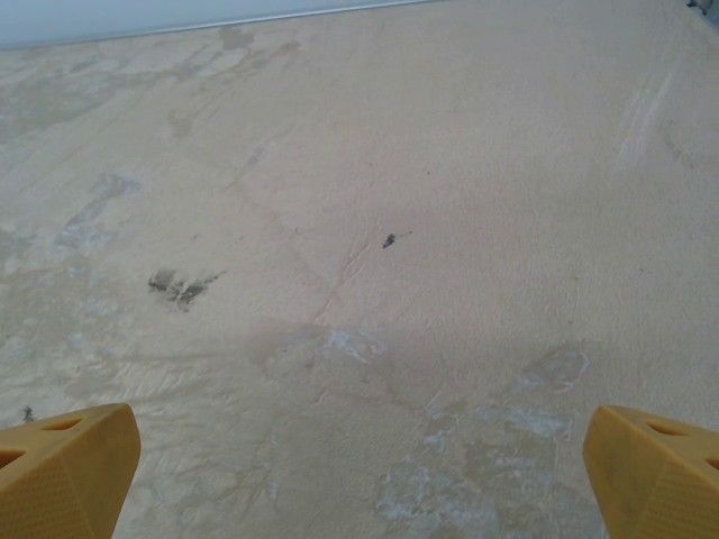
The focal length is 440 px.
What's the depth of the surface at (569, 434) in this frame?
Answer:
approx. 147 mm
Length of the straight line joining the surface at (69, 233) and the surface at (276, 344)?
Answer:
approx. 141 mm
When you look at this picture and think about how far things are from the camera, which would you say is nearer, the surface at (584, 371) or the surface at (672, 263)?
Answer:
the surface at (584, 371)
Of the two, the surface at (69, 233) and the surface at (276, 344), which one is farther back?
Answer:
the surface at (69, 233)
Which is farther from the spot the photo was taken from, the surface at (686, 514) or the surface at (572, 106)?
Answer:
the surface at (572, 106)
